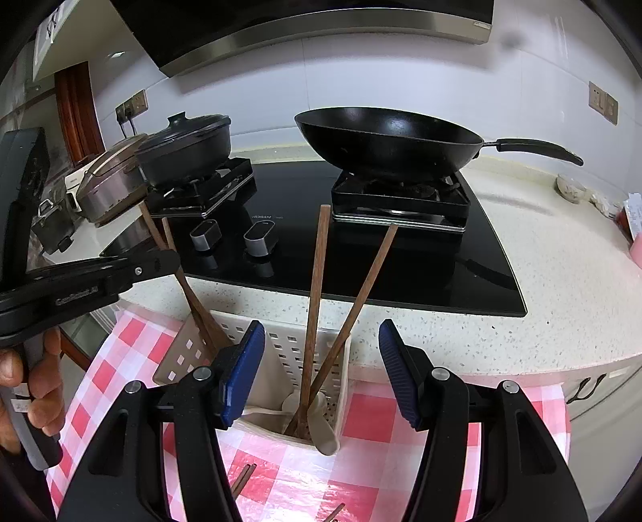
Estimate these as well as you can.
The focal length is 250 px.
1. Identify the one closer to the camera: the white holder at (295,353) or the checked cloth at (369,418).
the white holder
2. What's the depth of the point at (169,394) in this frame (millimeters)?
67 millimetres
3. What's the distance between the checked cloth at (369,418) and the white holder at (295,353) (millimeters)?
134 millimetres
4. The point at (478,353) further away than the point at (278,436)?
yes
